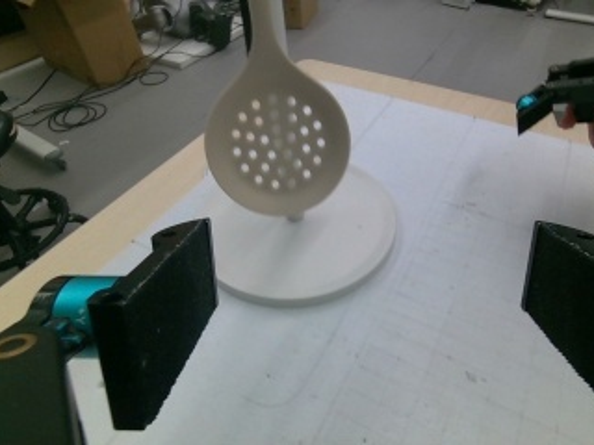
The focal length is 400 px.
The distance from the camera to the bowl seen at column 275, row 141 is 28.2cm.
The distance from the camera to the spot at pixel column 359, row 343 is 32.5cm.
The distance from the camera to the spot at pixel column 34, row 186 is 153.1cm.
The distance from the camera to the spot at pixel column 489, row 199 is 43.5cm.
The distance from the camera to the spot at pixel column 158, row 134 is 173.2cm.
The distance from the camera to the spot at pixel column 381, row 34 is 238.4cm.
